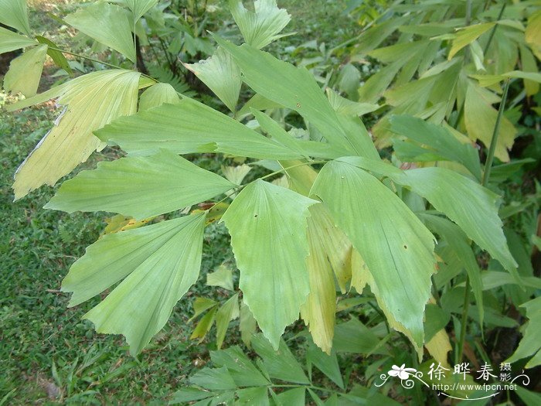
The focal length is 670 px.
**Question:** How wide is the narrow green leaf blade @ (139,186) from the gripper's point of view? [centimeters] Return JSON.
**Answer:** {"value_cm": 7.0}

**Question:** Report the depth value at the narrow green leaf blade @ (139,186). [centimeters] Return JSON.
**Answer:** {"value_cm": 77.7}

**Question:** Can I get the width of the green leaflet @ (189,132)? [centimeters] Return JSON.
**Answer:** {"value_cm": 6.5}

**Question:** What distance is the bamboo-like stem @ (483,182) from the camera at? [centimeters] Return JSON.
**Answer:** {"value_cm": 117.0}

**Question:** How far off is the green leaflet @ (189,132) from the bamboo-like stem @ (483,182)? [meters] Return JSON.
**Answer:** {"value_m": 0.586}

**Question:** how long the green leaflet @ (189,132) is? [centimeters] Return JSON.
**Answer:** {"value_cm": 25.4}

